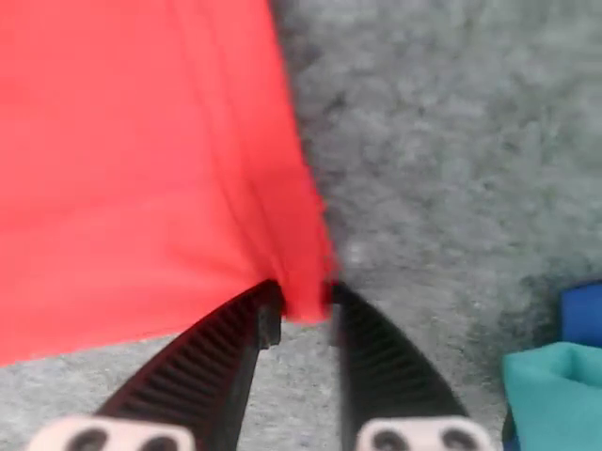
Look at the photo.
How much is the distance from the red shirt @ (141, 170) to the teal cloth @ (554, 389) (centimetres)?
10.4 centimetres.
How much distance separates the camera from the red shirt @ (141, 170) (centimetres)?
9.6 centimetres.
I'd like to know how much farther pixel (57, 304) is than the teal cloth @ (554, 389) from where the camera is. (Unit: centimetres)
2.9 centimetres.
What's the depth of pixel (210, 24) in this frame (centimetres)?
7.8 centimetres.
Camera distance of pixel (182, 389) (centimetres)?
8.6 centimetres.
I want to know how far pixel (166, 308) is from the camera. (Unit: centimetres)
12.1 centimetres.
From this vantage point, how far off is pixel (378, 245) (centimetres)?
11.0 centimetres.
